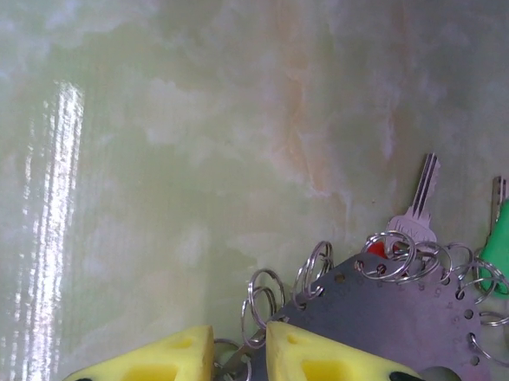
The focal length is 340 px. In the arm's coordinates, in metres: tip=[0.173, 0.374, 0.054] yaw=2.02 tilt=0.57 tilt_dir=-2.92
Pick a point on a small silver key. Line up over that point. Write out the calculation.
Small silver key: pixel (414, 223)
Going straight down, the gripper lands at: (225, 312)
Error right in the picture ≈ 0.083 m
Error up in the picture ≈ 0.034 m
Picture right, in the arm's axes = (cos(yaw), sin(yaw)) = (cos(2.02), sin(2.02)) = (-0.434, 0.901)
Picture up, in the arm's axes = (-sin(yaw), cos(yaw)) = (-0.901, -0.434)
Move = error right × picture right + error up × picture up = 0.083 × (-0.434, 0.901) + 0.034 × (-0.901, -0.434) = (-0.067, 0.060) m
Goal = tip + move = (0.173, 0.374) + (-0.067, 0.060) = (0.106, 0.434) m
Length of the move = √((-0.067)² + 0.060²) = 0.090 m
Lined up before moving (within 0.02 m)? 0.090 ≥ 0.02, so no
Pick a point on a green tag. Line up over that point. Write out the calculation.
Green tag: pixel (494, 254)
Going straight down, the gripper lands at: (225, 312)
Error right in the picture ≈ 0.119 m
Error up in the picture ≈ 0.020 m
Picture right, in the arm's axes = (cos(yaw), sin(yaw)) = (cos(2.02), sin(2.02)) = (-0.434, 0.901)
Picture up, in the arm's axes = (-sin(yaw), cos(yaw)) = (-0.901, -0.434)
Move = error right × picture right + error up × picture up = 0.119 × (-0.434, 0.901) + 0.020 × (-0.901, -0.434) = (-0.070, 0.099) m
Goal = tip + move = (0.173, 0.374) + (-0.070, 0.099) = (0.103, 0.473) m
Length of the move = √((-0.070)² + 0.099²) = 0.121 m
Lined up before moving (within 0.02 m)? 0.121 ≥ 0.02, so no
